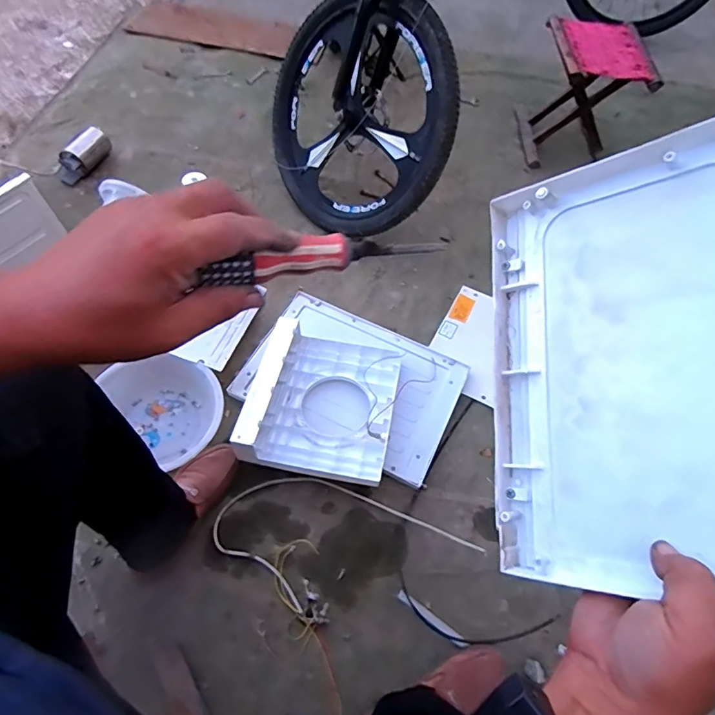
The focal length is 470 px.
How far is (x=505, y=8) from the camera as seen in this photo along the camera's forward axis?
2004mm

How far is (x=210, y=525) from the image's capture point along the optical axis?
0.846 m

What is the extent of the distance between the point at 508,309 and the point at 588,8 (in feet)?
7.056

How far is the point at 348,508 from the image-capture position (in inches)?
33.84

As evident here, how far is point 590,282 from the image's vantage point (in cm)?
35.1

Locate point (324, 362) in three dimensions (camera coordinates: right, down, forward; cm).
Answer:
(-7.0, 1.0, 100.4)

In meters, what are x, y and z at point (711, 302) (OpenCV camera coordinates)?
(0.226, -0.035, 0.299)

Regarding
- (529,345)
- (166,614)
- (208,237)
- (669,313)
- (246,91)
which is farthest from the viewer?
(246,91)

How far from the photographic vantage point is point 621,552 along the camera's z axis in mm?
303

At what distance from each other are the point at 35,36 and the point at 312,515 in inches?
77.14

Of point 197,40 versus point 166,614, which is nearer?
point 166,614

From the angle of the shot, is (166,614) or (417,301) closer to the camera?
(166,614)

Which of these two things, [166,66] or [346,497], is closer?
[346,497]

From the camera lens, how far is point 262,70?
161.6 centimetres

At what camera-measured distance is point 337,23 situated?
108.5cm

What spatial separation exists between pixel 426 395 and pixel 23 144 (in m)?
1.488

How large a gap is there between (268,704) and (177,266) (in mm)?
718

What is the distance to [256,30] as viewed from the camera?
65.51 inches

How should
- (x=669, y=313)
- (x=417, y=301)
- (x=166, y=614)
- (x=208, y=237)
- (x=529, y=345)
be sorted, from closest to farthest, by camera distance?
(x=208, y=237)
(x=669, y=313)
(x=529, y=345)
(x=166, y=614)
(x=417, y=301)

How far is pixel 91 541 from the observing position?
817mm

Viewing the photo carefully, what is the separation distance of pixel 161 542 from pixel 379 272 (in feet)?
2.446

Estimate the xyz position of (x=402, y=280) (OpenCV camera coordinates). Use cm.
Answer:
(11.2, -19.2, 116.3)

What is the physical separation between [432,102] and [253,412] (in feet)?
2.419
